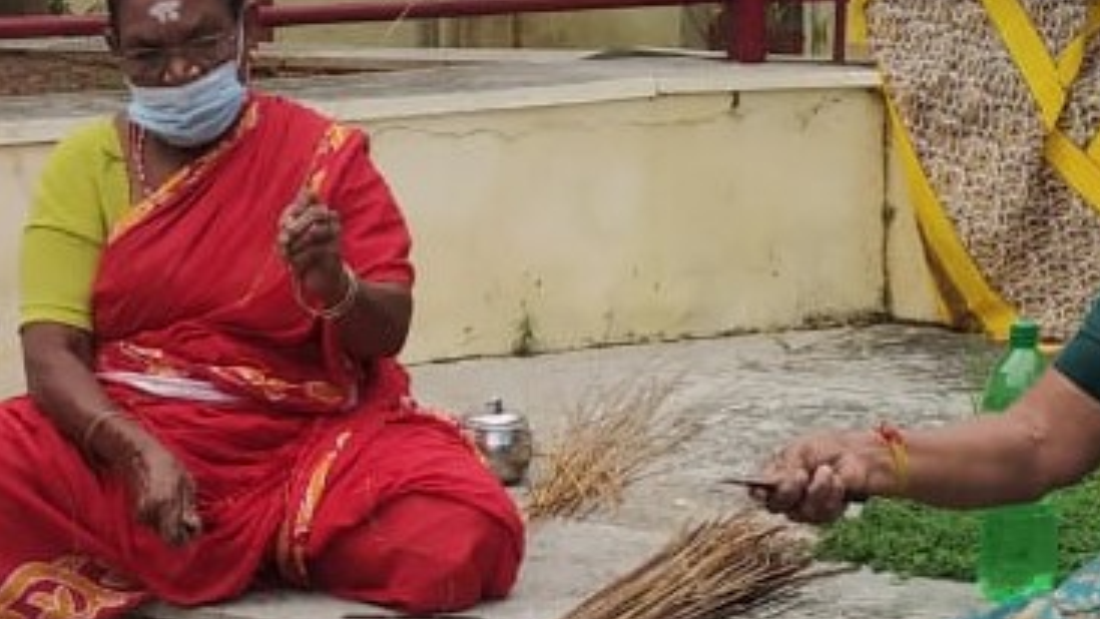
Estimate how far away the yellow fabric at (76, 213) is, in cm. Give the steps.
Edges: (112, 118), (37, 326)
Actual size ≈ 32.9 cm
Apparent size = sqrt((112 - 37)^2 + (326 - 118)^2) = 221 px
Focal length ≈ 2590 px
Depth = focal length * actual size / apparent size = 2590 * 32.9 / 221 = 385.6 cm
